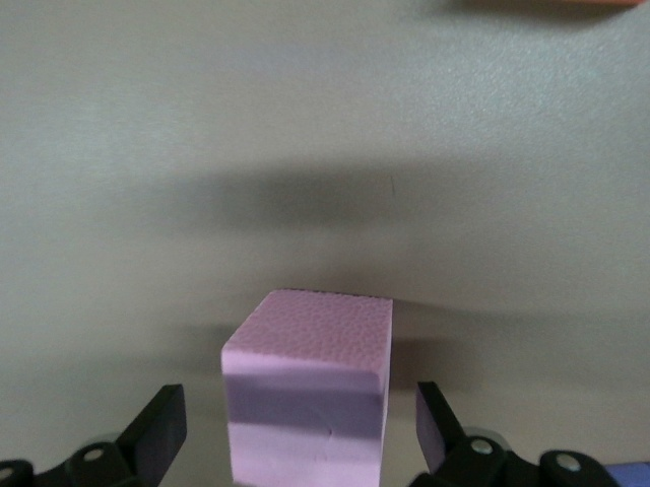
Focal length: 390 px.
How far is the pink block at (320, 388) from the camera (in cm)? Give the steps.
Physical size ≈ 5.7 cm
Opposite edges: (225, 388), (387, 388)
Apparent size = 387 - 225 = 162 px
Depth = focal length · physical size / apparent size = 390 · 5.7 / 162 = 13.7 cm
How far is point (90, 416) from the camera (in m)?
0.256
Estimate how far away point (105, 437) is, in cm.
24.7
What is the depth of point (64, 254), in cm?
22.6
